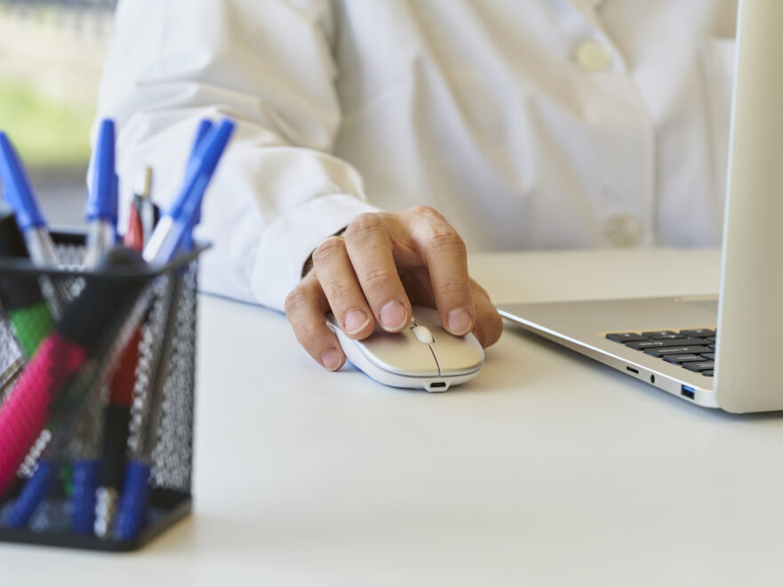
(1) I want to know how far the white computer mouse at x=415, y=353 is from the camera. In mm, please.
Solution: Approximately 618 mm.
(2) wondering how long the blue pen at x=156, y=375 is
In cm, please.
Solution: Maybe 13.8 cm.
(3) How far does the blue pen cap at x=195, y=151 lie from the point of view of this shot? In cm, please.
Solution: 45.9 cm.
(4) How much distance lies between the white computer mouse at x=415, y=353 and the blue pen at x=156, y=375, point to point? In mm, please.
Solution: 184 mm
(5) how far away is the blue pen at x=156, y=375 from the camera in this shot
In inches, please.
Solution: About 17.8 in.
